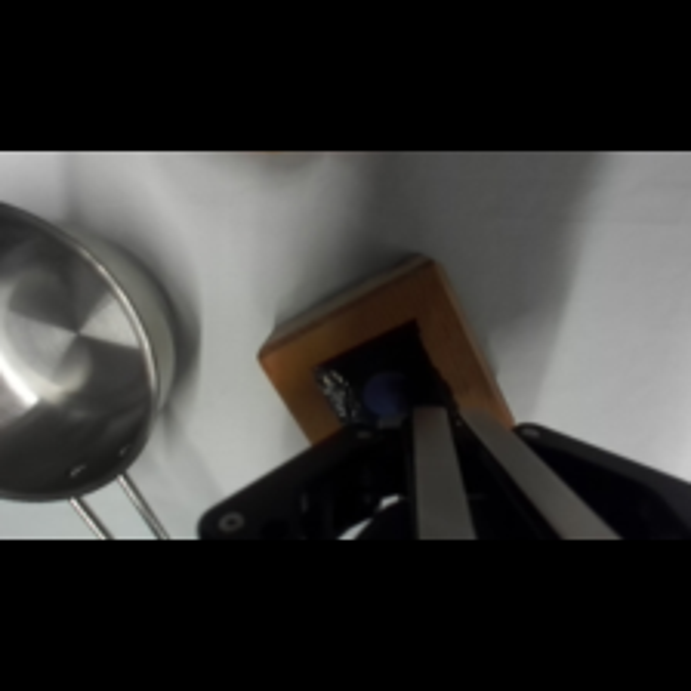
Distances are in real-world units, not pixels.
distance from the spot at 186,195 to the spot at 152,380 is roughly 9.2 cm
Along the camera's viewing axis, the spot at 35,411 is 20.8 cm out.
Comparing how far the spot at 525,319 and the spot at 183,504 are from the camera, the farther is the spot at 183,504.
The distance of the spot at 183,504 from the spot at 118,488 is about 4.1 cm.
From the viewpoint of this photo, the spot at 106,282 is 14.7 cm away.
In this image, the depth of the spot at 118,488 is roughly 23.3 cm.
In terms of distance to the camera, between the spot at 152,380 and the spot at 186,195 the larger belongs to the spot at 186,195.
